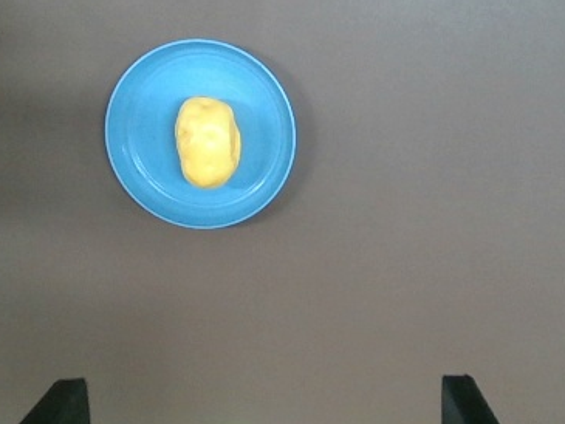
Judging by eye, the spot at pixel <237, 217> is 64.4 cm from the camera.
The photo places the spot at pixel <76, 260> at a depth of 69.0 cm.
The range from the camera to the spot at pixel <177, 170> is 64.7 cm.
Relative to the camera, the spot at pixel <209, 67> sits at a depth of 61.3 cm.
Going straight from the spot at pixel <237, 217> to the spot at pixel <177, 170> covers 8.2 cm.
